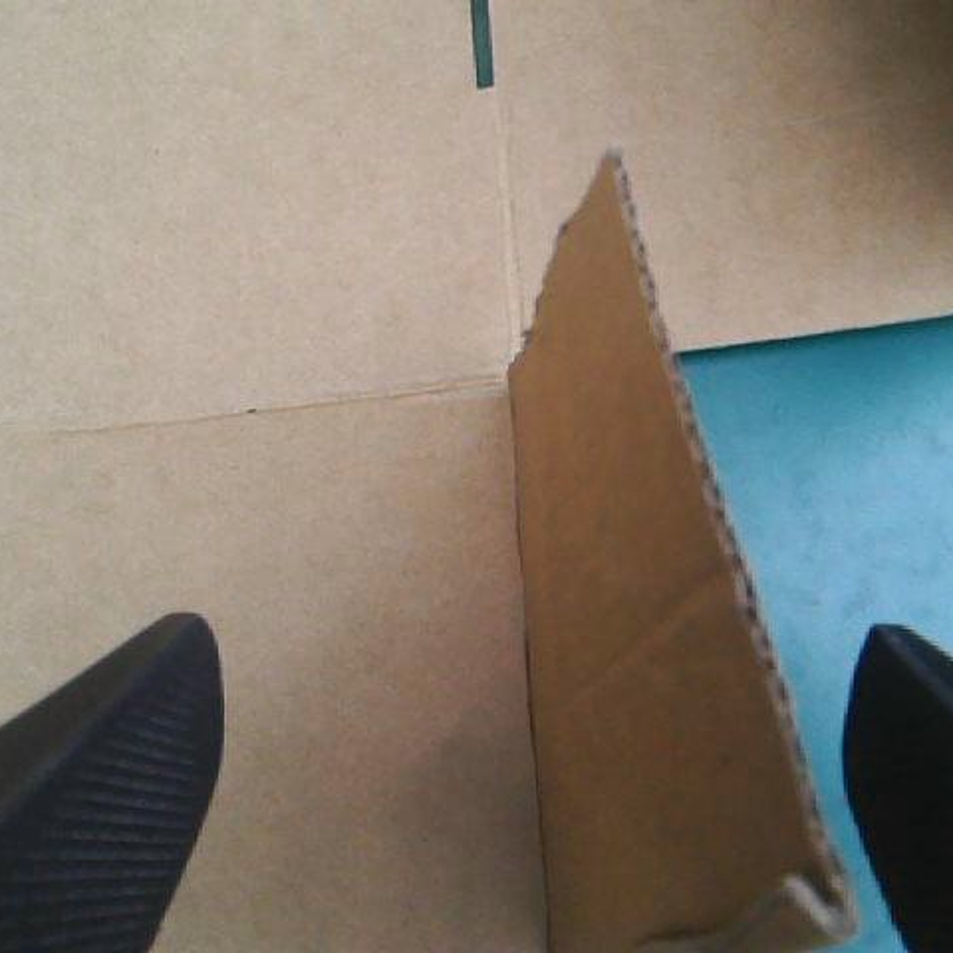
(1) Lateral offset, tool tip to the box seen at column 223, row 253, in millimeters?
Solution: 60 to the left
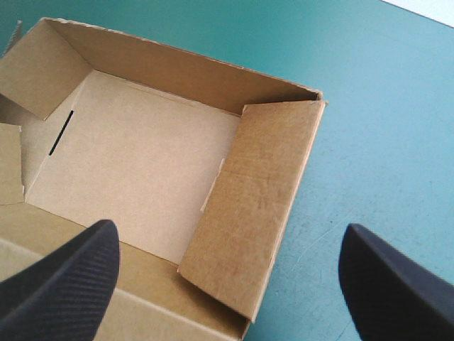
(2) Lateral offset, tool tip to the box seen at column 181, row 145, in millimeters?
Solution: 54 to the left
